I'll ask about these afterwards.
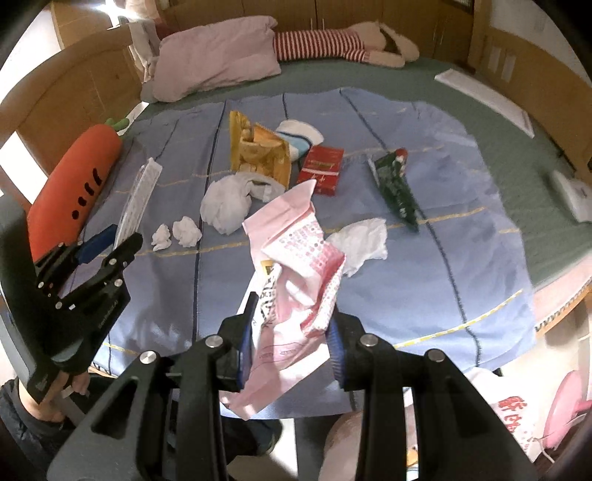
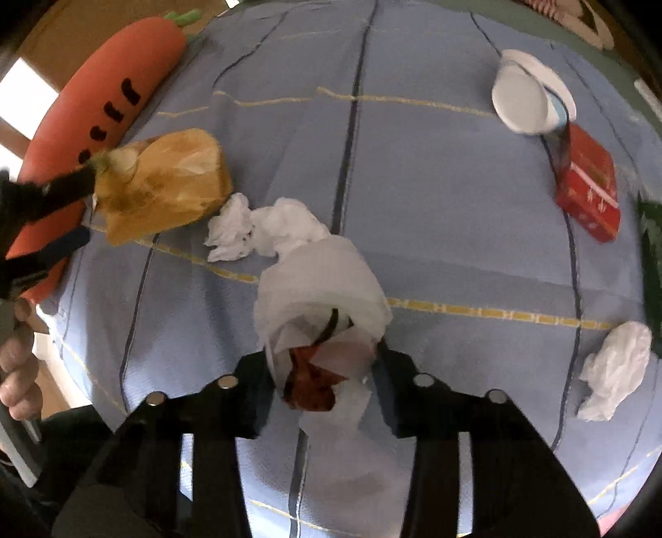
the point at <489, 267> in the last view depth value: 12.3 centimetres
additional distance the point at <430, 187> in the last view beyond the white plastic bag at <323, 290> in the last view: 4.7 centimetres
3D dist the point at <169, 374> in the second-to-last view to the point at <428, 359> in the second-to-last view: 9.1 centimetres
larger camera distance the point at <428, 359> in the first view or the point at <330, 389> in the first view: the point at <330, 389> in the first view
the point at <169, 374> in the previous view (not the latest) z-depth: 6.1 centimetres
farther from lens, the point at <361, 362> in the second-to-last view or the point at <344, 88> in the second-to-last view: the point at <344, 88> in the second-to-last view
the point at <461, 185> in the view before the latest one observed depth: 30.9 centimetres
